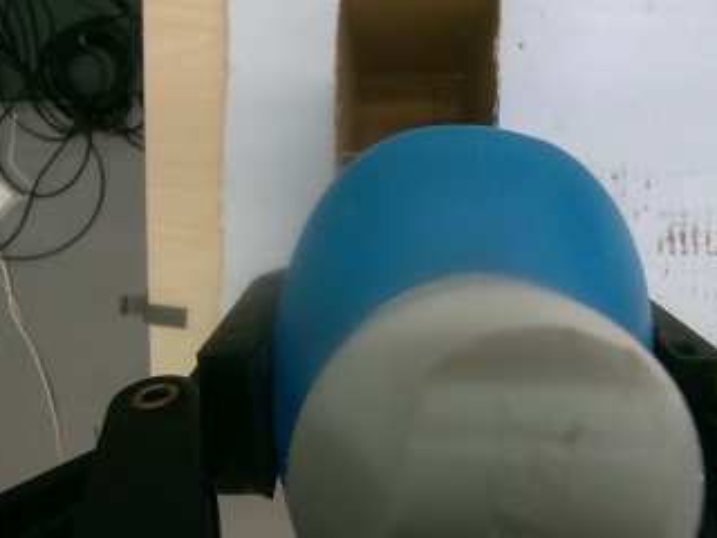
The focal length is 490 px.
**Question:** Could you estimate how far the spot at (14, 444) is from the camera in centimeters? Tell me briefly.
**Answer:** Estimated at 133 centimetres.

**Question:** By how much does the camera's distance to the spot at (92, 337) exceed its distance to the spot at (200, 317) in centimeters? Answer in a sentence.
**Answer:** My estimate is 75 centimetres.

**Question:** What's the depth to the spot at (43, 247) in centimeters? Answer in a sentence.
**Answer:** I'd estimate 124 centimetres.

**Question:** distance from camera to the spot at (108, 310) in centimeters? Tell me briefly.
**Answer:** Maybe 124 centimetres.

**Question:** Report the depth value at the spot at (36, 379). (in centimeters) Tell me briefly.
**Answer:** Looks like 129 centimetres.

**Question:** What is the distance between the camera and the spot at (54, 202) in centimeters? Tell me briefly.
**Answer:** Roughly 122 centimetres.

